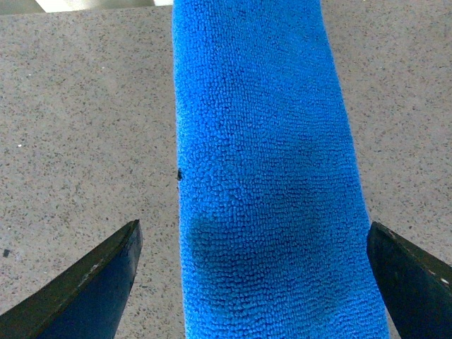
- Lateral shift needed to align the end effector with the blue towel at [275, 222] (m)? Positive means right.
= +0.012
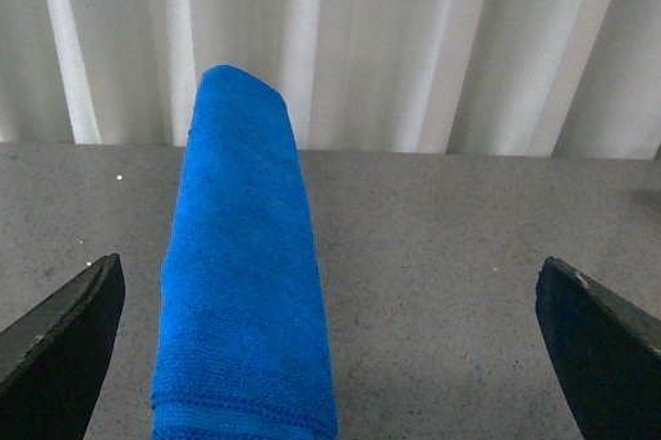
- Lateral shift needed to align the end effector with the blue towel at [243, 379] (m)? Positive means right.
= -0.026
